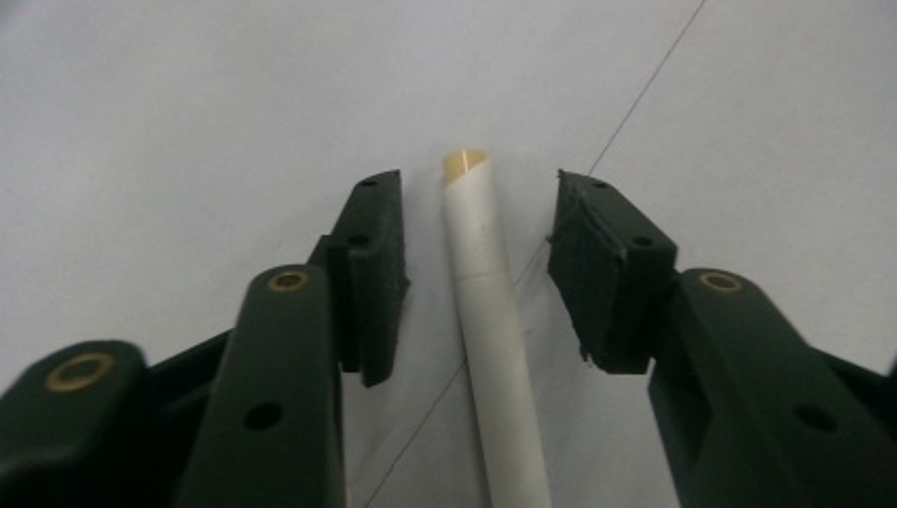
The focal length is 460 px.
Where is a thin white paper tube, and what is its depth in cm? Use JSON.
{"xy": [483, 286], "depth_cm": 10.1}
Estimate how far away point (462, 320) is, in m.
0.103
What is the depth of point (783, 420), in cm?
4.6
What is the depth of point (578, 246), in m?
0.083
